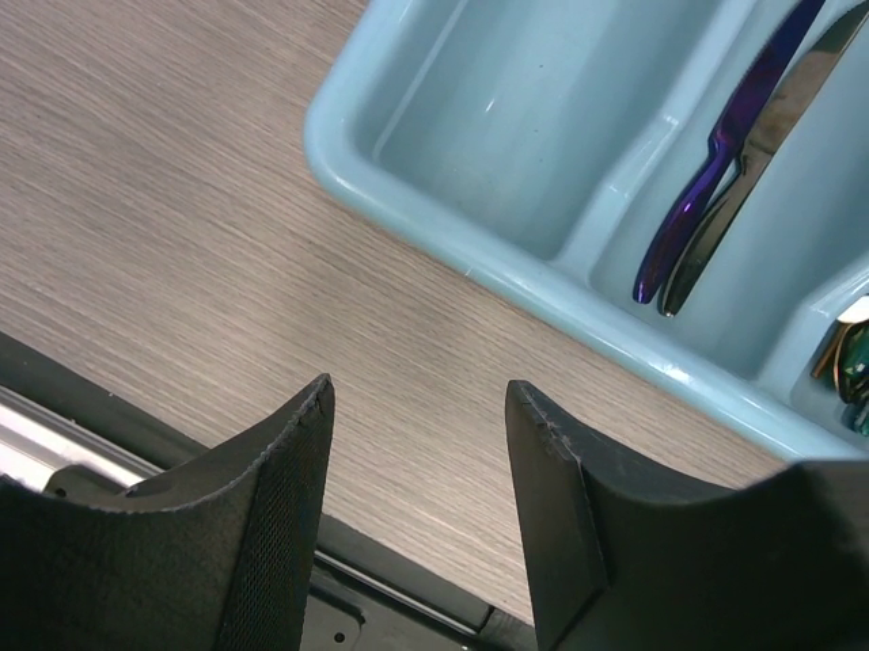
Q1. How far forward along the gripper's pointing direction does the cutlery tray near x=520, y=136 sit relative to the gripper's fingertips? A rough figure will do.
A1. 196 millimetres

Q2. quick check: the cutlery tray left or right of the tool tip
A2. right

